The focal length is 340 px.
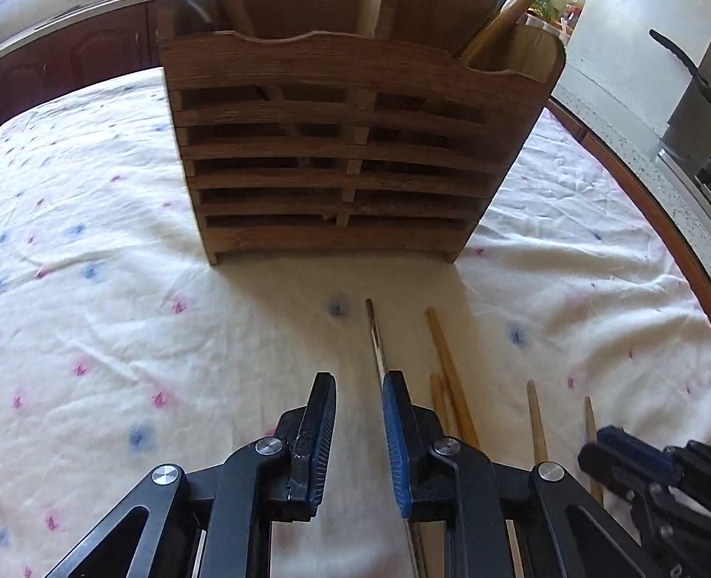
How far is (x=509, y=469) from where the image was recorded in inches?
2.90

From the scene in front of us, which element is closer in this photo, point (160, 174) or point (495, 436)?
point (495, 436)

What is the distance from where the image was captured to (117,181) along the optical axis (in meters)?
0.194

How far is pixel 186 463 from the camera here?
11.5cm

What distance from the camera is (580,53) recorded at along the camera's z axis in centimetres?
57.4

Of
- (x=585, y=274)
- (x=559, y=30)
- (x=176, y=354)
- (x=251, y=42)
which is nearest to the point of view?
(x=251, y=42)

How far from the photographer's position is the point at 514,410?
153mm

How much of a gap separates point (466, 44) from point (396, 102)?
68mm

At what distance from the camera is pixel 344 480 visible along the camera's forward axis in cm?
12.4

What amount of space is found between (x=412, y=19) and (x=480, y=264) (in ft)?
0.481

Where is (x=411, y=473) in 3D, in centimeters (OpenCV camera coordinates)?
(1.4, 4.4, 7.4)

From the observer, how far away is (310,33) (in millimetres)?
88

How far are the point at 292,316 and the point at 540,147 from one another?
13.37 inches

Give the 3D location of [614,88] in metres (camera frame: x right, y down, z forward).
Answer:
(0.601, -0.469, 0.526)

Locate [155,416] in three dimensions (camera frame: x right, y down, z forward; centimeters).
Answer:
(-8.5, 5.4, 12.2)

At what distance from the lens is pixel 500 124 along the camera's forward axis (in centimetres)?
12.4

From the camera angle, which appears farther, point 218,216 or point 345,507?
point 218,216

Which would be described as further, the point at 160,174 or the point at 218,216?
the point at 160,174

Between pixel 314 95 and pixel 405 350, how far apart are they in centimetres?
11.8

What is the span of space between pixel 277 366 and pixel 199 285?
6.0cm

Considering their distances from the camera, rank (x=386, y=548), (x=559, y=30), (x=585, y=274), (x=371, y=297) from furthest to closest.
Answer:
(x=559, y=30), (x=585, y=274), (x=371, y=297), (x=386, y=548)

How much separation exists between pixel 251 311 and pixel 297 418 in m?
0.077

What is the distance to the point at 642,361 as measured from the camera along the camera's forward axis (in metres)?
0.186
